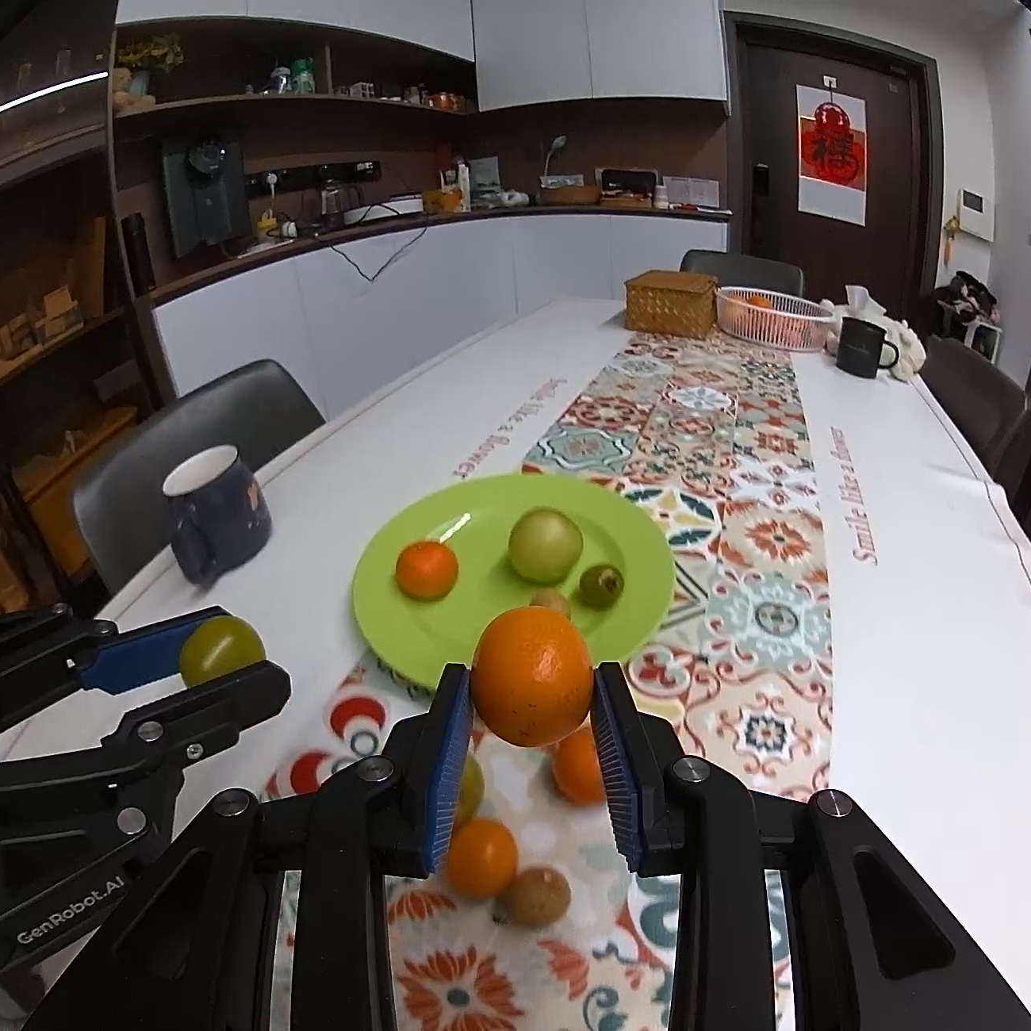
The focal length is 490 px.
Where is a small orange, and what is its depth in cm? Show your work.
Position in the image: (425, 563)
Endpoints: (395, 570), (458, 570)
Size in pixels = 458 - 395 = 63 px
Physical size ≈ 4.2 cm
Depth = focal length · physical size / size in pixels = 490 · 4.2 / 63 = 32.7 cm
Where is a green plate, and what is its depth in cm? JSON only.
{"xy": [473, 517], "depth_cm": 39.3}
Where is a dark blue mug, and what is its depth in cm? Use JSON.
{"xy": [222, 524], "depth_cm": 34.8}
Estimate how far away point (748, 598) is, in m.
0.32
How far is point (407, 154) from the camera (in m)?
1.57
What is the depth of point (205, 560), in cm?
34.3
